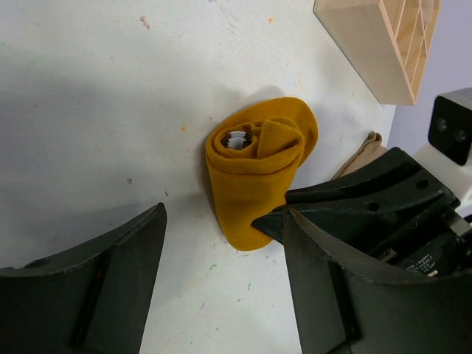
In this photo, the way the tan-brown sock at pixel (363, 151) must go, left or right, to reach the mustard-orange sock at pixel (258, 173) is left.
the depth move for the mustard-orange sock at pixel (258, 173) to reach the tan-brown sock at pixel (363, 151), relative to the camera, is farther
